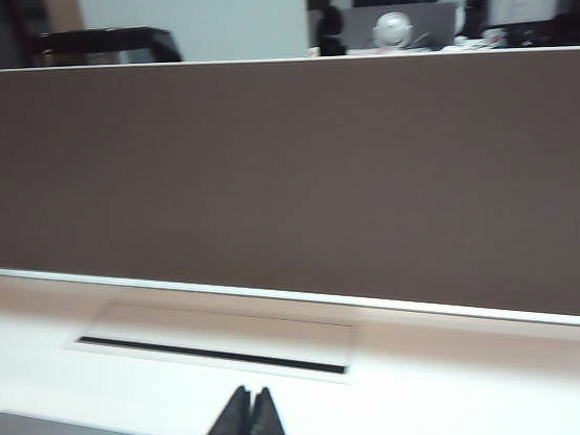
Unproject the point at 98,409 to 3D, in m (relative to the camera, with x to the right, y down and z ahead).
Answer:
(-0.215, 0.217, 0.540)

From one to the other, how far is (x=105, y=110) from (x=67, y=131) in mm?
74

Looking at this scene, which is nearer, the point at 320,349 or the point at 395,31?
the point at 320,349

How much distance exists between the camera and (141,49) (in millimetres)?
1571

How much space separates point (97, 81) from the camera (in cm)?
60.1

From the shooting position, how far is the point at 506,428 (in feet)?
1.546

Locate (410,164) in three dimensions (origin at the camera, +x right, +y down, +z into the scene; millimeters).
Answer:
(139, -62, 548)

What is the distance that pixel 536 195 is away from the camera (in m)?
0.527

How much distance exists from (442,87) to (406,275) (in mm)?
248

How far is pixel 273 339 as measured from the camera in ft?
2.066

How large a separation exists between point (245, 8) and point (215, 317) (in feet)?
4.787

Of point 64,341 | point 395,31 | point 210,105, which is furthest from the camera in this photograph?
point 395,31

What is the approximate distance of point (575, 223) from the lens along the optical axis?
530mm

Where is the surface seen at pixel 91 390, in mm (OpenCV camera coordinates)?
(-235, 205, 568)

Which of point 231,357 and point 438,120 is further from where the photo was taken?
point 231,357

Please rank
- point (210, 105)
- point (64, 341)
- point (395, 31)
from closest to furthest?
1. point (210, 105)
2. point (64, 341)
3. point (395, 31)

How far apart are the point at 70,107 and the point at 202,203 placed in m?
0.209

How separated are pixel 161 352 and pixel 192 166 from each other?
0.247 meters

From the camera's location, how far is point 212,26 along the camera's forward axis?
186.2cm

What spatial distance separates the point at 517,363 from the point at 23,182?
720mm

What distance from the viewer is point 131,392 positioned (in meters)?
0.561

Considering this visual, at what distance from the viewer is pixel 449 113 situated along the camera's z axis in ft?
1.670

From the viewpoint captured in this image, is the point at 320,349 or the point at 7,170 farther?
the point at 7,170
